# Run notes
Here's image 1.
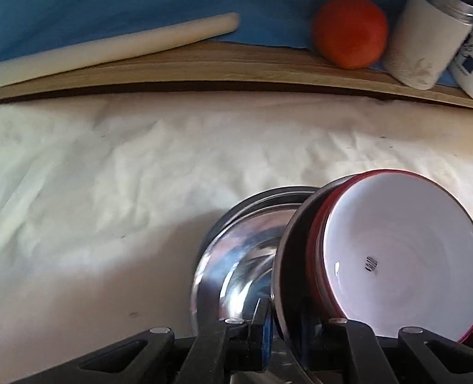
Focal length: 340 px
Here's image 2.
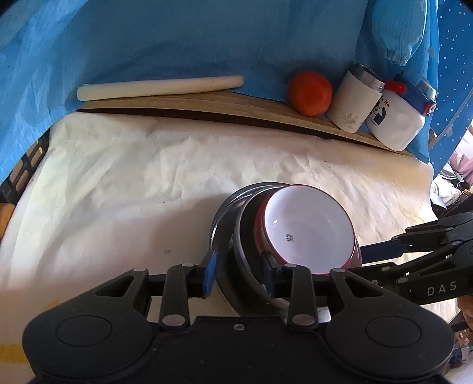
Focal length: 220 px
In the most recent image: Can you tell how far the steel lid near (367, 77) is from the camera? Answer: Estimated at 24.7 centimeters.
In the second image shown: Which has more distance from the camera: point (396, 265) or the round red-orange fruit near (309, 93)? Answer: The round red-orange fruit near (309, 93) is further away.
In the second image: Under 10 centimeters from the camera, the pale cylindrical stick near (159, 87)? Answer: no
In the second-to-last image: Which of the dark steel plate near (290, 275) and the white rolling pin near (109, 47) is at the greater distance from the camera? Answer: The white rolling pin lies farther out.
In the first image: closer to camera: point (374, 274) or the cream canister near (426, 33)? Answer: Going with point (374, 274).
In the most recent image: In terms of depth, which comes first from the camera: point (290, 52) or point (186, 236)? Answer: Point (186, 236), I think.
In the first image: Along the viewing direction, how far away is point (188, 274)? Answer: I'd estimate 22.9 centimeters.
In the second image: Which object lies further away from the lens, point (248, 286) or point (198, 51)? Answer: Point (198, 51) is deeper.
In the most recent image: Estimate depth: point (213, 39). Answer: Roughly 24.5 centimeters from the viewpoint.
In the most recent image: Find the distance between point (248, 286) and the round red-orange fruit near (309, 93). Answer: 27.1 centimeters or so.
